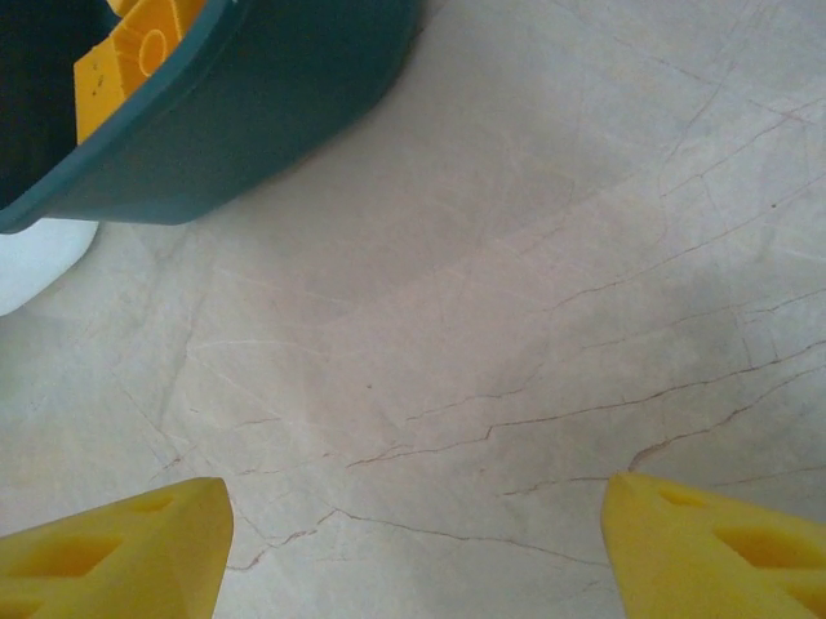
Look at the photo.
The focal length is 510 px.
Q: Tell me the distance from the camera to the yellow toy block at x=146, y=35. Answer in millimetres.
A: 159mm.
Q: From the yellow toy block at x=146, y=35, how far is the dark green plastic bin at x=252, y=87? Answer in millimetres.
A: 73mm.
